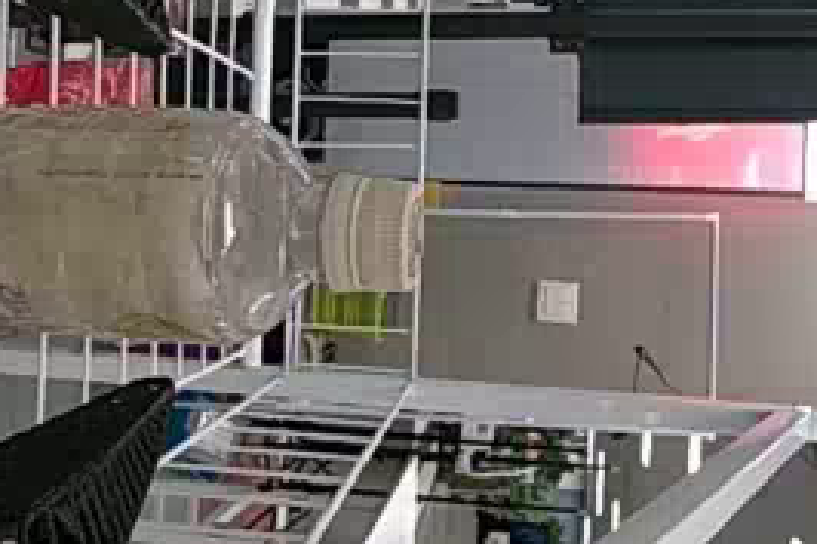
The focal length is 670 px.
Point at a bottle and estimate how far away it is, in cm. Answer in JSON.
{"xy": [109, 222], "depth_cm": 15.5}
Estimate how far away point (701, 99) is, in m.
1.329
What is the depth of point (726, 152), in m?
1.966
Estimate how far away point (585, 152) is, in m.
2.023
